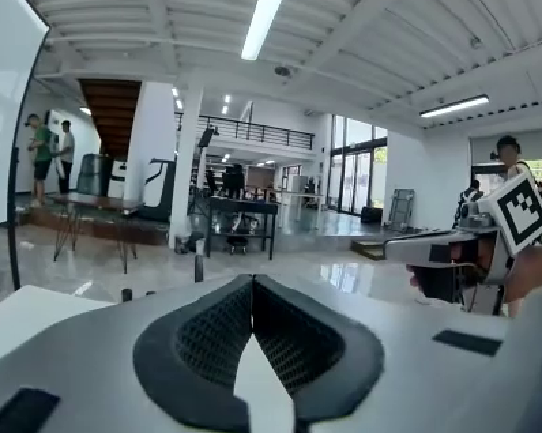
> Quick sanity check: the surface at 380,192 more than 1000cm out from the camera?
No
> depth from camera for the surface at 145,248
281cm
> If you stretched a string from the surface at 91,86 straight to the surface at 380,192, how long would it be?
722cm
